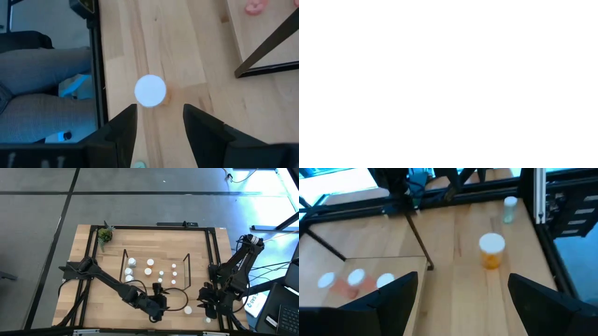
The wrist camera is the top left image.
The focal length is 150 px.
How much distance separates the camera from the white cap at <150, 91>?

21.1 cm

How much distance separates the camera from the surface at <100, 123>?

29.6 cm

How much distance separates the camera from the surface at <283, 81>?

22.0 cm

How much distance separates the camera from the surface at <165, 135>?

25.9 cm

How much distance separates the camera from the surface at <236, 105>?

23.3 cm

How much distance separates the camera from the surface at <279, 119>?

21.4 cm

